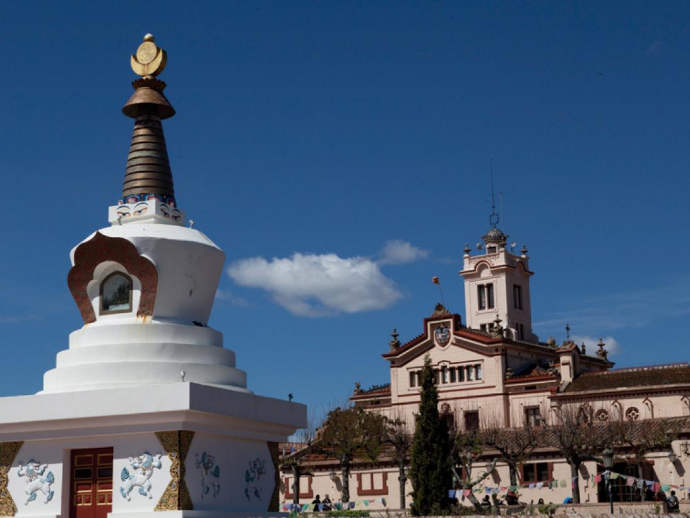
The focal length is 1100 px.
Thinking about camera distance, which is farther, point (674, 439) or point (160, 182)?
point (674, 439)

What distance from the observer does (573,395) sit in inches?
2677

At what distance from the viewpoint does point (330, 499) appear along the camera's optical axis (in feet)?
211

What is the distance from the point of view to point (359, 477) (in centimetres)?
6495

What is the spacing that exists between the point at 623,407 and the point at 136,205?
4406 cm

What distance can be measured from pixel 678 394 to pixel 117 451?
45.3 metres

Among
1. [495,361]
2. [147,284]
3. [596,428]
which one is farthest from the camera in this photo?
[495,361]

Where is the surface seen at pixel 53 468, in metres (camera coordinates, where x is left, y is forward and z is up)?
(7.17, 26.87, -5.14)

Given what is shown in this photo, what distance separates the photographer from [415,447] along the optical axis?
39.6 meters

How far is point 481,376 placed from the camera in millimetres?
73175

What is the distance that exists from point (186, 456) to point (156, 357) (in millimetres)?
2699

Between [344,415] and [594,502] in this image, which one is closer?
[594,502]

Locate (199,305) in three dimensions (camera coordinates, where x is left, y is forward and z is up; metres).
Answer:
(3.85, 29.07, -1.23)

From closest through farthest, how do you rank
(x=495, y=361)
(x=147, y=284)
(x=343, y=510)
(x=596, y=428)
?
(x=147, y=284) → (x=343, y=510) → (x=596, y=428) → (x=495, y=361)

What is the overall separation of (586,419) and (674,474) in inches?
327

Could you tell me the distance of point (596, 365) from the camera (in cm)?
7891

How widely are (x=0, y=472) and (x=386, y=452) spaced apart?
3907 centimetres

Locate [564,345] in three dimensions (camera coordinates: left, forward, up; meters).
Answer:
(-14.28, 71.49, -5.64)

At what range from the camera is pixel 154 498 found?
1014 inches

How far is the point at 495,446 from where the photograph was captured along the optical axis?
188ft

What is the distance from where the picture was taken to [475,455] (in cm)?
5802

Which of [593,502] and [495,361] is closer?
[593,502]

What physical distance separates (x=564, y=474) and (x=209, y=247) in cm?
3532
